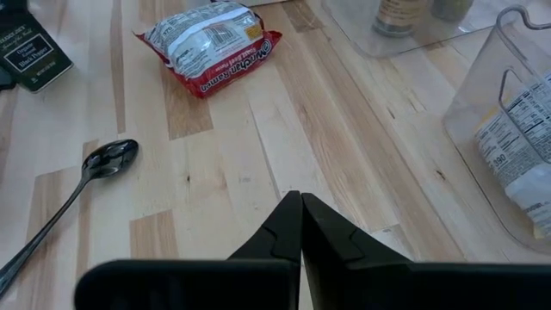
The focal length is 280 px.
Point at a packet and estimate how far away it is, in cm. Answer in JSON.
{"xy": [211, 42], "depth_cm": 29.3}
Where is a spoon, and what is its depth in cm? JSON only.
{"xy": [109, 159], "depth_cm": 26.1}
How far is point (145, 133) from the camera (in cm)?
28.9
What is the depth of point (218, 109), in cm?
30.2
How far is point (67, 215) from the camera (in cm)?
24.7
